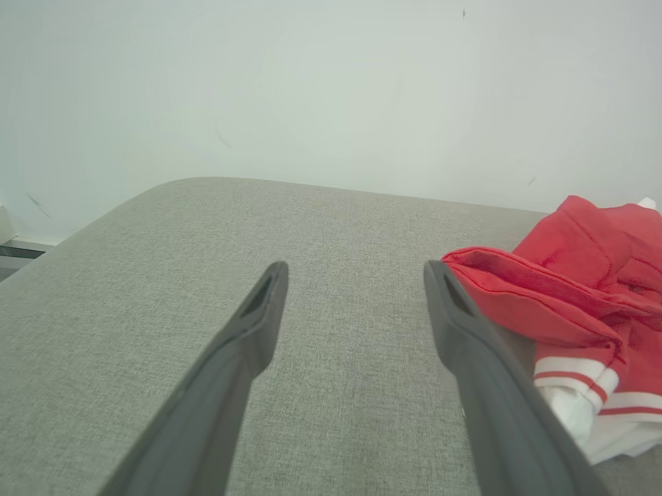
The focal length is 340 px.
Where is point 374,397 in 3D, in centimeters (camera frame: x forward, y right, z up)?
(19.6, 2.7, -9.1)

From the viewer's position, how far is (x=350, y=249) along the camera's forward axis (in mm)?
321

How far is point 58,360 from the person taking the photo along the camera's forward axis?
0.717 ft

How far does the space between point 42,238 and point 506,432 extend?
1055 millimetres

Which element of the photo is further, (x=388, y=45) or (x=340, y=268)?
(x=388, y=45)

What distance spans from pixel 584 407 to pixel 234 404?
15.9 cm

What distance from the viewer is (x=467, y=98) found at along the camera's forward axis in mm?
550

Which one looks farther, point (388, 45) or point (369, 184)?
point (369, 184)

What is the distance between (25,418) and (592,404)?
0.301 metres

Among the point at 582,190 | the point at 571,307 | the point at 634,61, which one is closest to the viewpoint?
the point at 571,307

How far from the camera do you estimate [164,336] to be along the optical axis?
0.233 metres

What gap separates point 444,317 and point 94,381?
0.734 ft

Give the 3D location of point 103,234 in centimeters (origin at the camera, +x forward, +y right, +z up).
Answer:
(35.9, -23.9, 1.4)

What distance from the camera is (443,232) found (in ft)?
1.179

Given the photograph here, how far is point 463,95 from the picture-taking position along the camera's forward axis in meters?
0.549

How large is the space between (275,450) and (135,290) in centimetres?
17.8

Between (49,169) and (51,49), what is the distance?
0.241m

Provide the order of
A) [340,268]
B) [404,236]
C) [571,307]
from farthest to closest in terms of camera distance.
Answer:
[404,236]
[340,268]
[571,307]

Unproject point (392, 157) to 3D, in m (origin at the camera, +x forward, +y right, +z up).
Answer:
(0.613, 0.114, 0.168)

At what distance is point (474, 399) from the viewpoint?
0.069 metres

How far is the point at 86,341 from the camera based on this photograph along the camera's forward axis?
0.757 feet

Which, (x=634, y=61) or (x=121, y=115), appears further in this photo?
(x=121, y=115)

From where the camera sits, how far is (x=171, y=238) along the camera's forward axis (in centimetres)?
34.0
